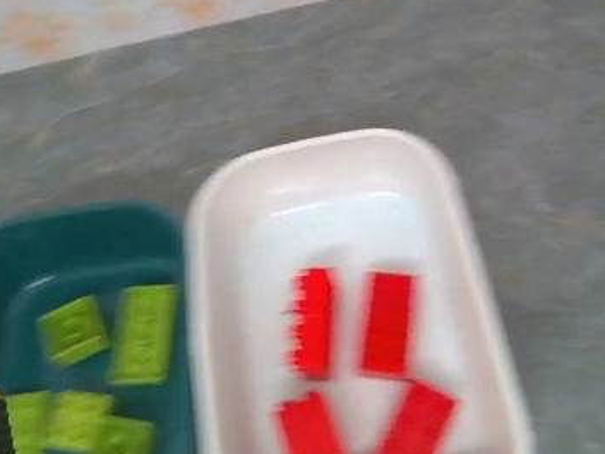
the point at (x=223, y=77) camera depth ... 56.0 cm
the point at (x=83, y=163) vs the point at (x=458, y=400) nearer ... The point at (x=458, y=400)
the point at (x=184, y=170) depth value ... 52.3 cm
